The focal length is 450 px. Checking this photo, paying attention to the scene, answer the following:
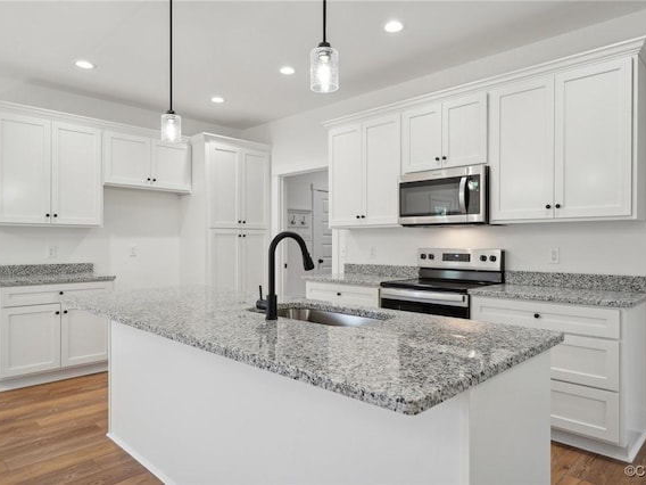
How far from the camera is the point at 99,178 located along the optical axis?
4.31m

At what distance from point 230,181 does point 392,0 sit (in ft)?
9.38

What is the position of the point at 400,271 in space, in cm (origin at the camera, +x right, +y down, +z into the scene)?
(71, 26, 408)

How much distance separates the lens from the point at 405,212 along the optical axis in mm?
3659

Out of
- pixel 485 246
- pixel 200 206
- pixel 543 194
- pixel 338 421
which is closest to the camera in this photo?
pixel 338 421

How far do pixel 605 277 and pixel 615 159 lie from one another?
77 centimetres

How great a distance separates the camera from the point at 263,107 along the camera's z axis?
4.90m

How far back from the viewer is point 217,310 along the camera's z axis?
1.97 metres

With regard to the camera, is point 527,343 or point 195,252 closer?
point 527,343

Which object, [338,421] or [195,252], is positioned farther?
[195,252]

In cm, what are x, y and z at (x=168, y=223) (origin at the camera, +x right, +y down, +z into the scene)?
(-176, -21, 521)

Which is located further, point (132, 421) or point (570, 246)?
point (570, 246)

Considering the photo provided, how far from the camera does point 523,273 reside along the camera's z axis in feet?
10.7

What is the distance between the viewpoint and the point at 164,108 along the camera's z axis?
4939 millimetres

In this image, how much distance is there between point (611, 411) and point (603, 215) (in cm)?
111

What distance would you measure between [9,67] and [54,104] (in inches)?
21.2

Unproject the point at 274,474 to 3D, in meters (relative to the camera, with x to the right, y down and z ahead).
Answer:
(-0.16, 0.78, 1.53)

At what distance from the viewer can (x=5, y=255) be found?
404cm

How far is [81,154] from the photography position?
4.21 metres

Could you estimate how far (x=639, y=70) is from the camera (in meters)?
2.60

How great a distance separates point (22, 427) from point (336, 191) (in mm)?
2952

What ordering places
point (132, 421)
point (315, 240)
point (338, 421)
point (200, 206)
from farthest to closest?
1. point (315, 240)
2. point (200, 206)
3. point (132, 421)
4. point (338, 421)

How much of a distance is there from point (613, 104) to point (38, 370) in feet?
15.2
